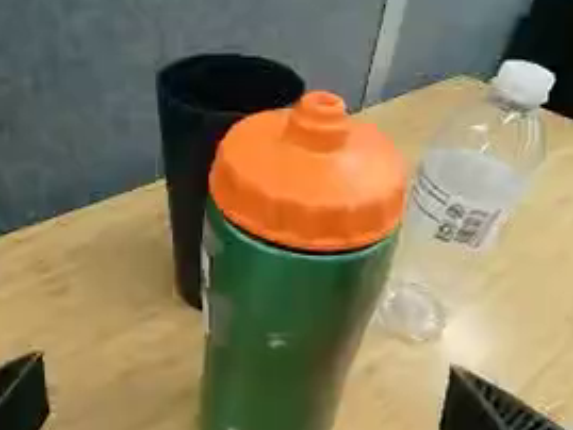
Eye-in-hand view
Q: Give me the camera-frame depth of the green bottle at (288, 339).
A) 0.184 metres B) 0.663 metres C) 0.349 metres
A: A)
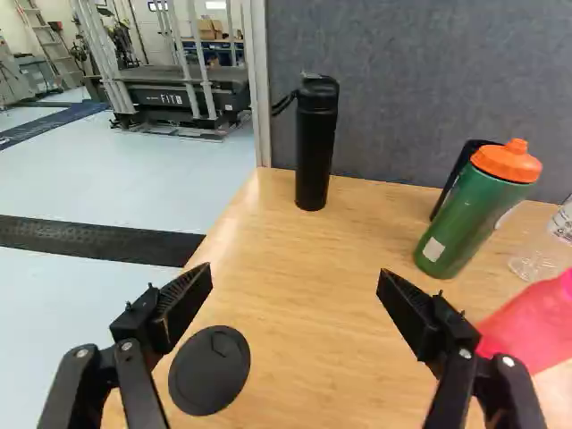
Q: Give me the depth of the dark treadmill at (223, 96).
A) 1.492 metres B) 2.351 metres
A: B)
